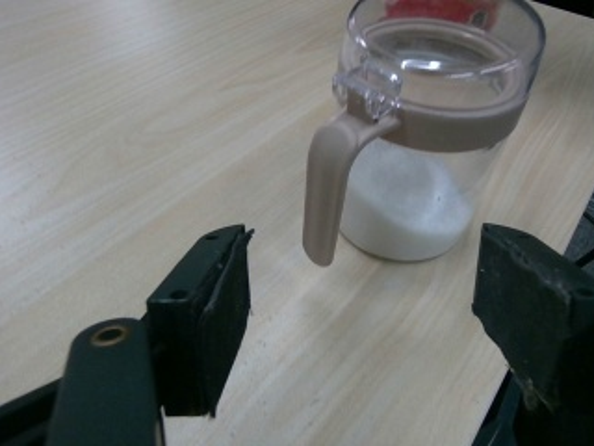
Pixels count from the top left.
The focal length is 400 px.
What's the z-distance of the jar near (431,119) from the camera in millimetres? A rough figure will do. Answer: 139
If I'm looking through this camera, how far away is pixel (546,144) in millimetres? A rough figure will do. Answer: 274
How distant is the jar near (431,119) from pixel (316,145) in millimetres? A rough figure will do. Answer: 42
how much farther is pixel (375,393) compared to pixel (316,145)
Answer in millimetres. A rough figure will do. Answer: 25
